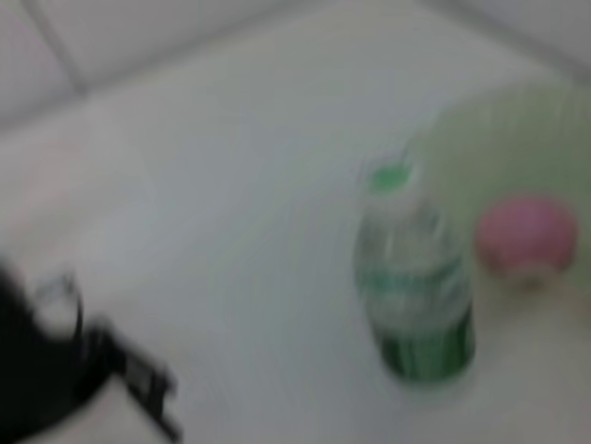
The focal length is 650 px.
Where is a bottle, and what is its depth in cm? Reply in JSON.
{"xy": [414, 291], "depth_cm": 31.8}
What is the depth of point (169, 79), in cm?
80.6
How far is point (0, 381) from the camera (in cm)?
30.1
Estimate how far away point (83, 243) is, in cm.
60.2
